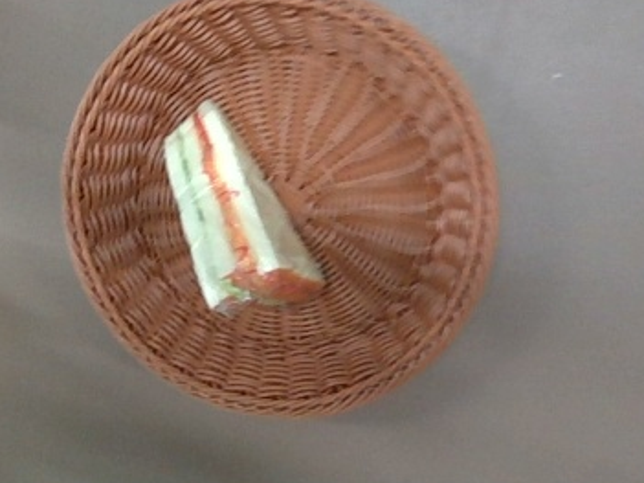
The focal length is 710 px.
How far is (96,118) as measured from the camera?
48.3cm

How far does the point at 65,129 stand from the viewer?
0.543 metres

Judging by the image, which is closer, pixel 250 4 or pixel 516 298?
pixel 250 4

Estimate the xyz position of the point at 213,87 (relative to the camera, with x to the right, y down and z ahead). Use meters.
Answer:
(-0.075, -0.107, 0.511)

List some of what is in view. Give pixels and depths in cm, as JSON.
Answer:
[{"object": "basket", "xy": [386, 195], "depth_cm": 50.9}, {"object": "sandwich", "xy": [235, 213], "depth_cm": 43.7}]

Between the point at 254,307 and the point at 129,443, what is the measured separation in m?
0.166

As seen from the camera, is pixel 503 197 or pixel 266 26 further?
pixel 503 197

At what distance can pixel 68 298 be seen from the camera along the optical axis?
1.864 ft

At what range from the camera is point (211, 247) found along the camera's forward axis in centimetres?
43.4

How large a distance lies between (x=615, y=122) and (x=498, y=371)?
0.203m

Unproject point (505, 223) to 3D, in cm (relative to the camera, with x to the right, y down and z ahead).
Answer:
(13.5, -1.3, 51.6)

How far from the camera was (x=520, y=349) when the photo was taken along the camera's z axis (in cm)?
53.2

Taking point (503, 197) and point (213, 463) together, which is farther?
point (213, 463)

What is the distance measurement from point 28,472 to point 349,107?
403 millimetres

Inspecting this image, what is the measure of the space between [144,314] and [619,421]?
371mm

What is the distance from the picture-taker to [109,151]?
50.3cm

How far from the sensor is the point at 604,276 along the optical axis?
1.689 feet

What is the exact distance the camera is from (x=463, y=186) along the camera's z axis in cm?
47.8
